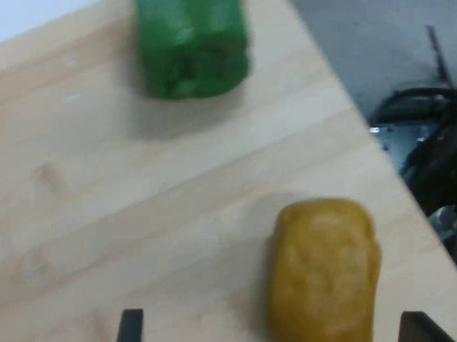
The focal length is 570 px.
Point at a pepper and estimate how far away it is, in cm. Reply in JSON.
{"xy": [193, 44], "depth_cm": 30.4}
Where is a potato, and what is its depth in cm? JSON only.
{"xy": [323, 282], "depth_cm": 28.1}
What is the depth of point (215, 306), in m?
0.326
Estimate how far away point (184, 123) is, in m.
0.356
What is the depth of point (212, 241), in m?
0.336
